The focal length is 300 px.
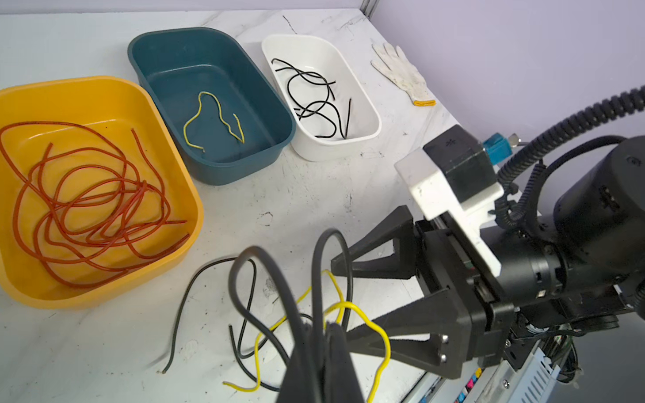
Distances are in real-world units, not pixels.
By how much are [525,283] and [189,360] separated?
12.24 inches

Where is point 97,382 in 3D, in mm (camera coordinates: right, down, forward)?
(-206, 153, 287)

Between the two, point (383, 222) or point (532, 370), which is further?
point (532, 370)

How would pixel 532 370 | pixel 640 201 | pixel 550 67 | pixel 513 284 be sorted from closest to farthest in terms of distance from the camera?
pixel 640 201
pixel 513 284
pixel 532 370
pixel 550 67

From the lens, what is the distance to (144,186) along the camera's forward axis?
36.4 centimetres

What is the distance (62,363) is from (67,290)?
60mm

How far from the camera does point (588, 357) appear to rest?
0.509 m

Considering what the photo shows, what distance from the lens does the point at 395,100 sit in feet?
2.198

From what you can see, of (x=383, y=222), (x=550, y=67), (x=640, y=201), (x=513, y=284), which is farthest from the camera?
(x=550, y=67)

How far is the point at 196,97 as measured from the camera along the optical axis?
469mm

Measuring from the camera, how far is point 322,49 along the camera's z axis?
57.1 cm

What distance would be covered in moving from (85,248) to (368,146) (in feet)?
1.454

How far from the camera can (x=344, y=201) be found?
1.585 feet

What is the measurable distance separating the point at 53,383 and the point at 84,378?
0.023 meters

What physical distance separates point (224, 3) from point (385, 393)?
733 millimetres

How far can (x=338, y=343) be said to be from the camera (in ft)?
0.284

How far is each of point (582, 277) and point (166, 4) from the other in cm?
73.2

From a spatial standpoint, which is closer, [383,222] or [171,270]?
[383,222]

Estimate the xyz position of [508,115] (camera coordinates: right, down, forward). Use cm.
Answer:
(44.5, -19.5, 70.0)

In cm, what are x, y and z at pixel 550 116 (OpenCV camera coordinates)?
(49.8, -17.5, 63.9)

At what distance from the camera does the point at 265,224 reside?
41.6 centimetres

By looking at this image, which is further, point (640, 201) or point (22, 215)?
point (22, 215)

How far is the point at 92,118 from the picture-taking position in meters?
0.381
